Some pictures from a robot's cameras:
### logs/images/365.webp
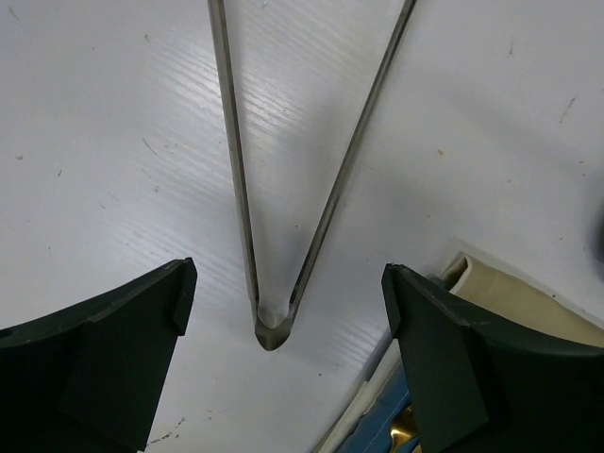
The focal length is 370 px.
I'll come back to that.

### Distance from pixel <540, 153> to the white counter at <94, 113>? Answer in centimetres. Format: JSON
{"result_cm": 25.2}

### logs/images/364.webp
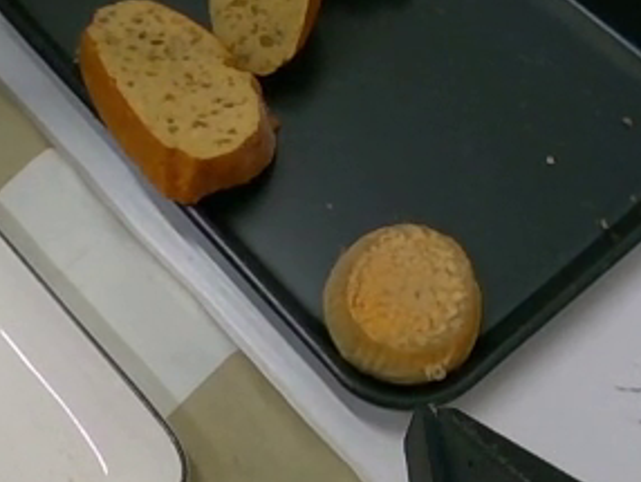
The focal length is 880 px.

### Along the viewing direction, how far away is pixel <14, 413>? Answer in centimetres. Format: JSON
{"result_cm": 36.0}

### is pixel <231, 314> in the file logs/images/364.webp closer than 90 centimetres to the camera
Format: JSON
{"result": true}

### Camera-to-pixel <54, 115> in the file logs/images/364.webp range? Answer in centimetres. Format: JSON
{"result_cm": 43.4}

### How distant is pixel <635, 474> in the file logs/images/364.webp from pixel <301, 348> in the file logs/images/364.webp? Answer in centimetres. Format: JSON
{"result_cm": 14.5}

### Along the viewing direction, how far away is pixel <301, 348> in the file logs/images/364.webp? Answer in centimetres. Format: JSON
{"result_cm": 38.7}

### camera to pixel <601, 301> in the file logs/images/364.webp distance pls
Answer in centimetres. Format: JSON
{"result_cm": 40.0}

